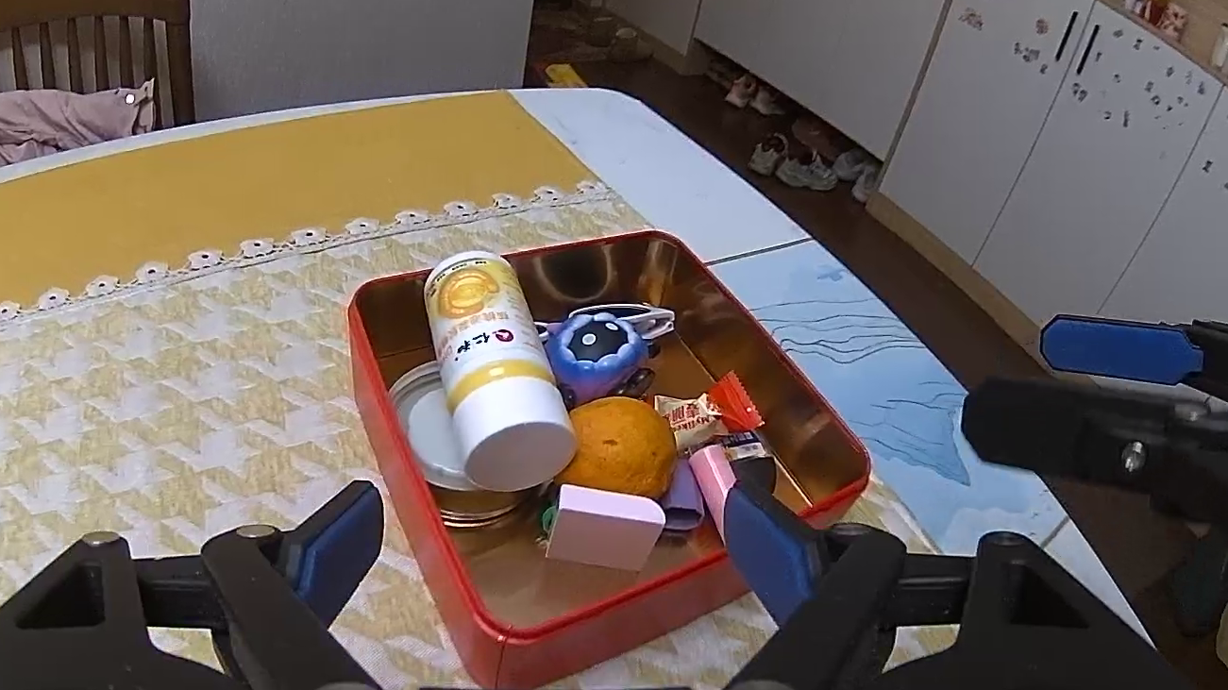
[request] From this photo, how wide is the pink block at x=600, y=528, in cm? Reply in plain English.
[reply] Probably around 4.1 centimeters.
